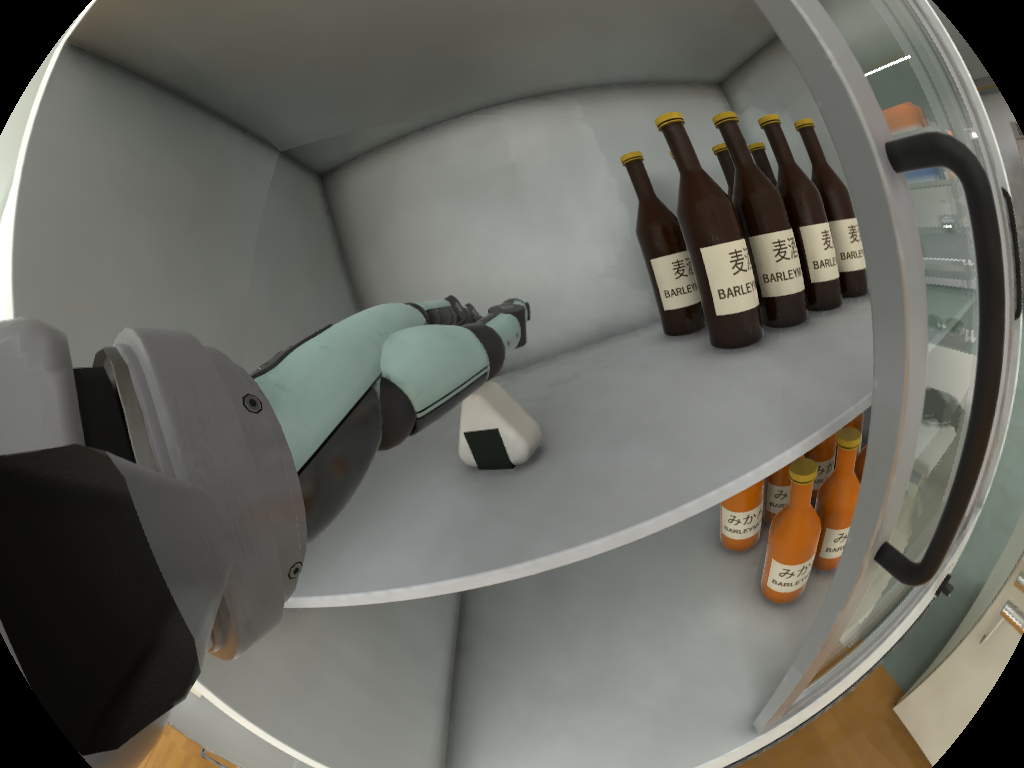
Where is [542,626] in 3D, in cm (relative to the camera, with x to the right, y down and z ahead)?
(4.4, 34.9, 40.7)

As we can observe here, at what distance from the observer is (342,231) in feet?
1.639

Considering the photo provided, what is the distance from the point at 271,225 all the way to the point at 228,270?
12.0cm

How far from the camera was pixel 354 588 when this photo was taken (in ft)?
0.515

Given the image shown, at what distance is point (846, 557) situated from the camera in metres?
0.085

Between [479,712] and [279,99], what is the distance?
782 mm

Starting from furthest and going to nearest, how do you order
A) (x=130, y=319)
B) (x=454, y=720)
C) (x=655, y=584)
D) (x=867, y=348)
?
(x=655, y=584), (x=454, y=720), (x=867, y=348), (x=130, y=319)

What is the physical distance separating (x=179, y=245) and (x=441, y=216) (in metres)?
0.403

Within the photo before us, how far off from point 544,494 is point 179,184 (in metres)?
0.396

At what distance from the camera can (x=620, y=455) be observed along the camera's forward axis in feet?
0.690

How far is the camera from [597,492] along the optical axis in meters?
0.182

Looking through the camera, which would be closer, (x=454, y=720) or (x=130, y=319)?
(x=130, y=319)

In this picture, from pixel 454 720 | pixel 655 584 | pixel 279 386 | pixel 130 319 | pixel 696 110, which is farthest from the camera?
pixel 696 110

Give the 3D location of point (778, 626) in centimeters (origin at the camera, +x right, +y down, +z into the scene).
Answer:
(32.0, 29.1, 24.8)

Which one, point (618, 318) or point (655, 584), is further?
point (618, 318)

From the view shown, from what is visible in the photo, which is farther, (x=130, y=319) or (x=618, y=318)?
(x=618, y=318)

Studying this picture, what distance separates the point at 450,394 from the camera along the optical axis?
0.100m

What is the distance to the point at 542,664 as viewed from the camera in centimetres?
34.3

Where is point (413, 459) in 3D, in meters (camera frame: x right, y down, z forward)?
(-0.099, 0.076, 0.328)

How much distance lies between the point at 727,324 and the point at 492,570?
312 mm

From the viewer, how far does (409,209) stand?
1.633 feet

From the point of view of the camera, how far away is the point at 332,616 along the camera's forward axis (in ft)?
0.739

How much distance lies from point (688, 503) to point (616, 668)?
1.087ft
